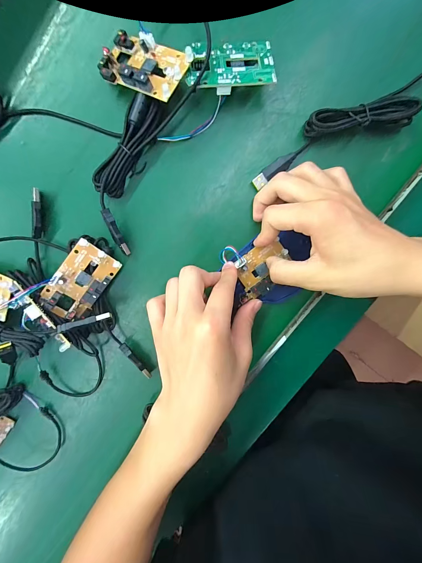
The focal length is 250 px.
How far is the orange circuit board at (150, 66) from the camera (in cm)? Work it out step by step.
Endpoints: (102, 48), (183, 78)
Actual size ≈ 7.3 cm
Size in pixels = √((183 - 102)² + (78 - 48)²) = 86 px
Distance = focal length × actual size / size in pixels = 250 × 7.3 / 86 = 21.2 cm
